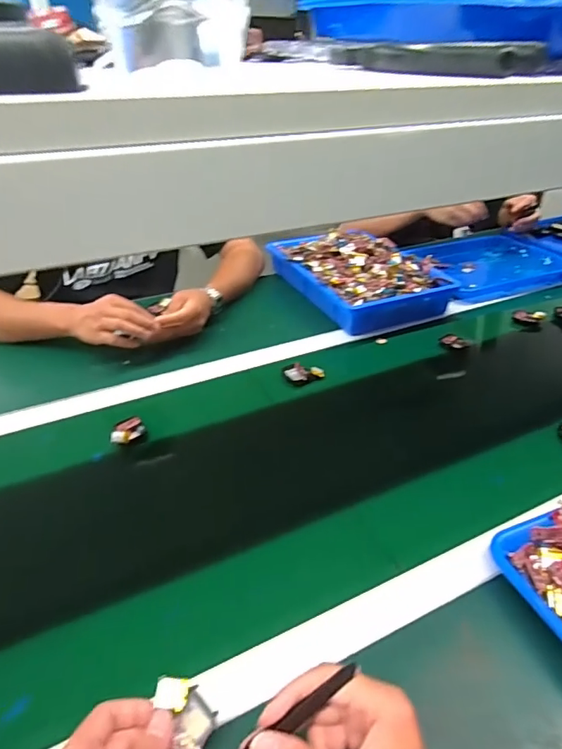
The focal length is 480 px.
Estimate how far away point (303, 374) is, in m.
0.735
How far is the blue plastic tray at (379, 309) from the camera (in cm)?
98.5
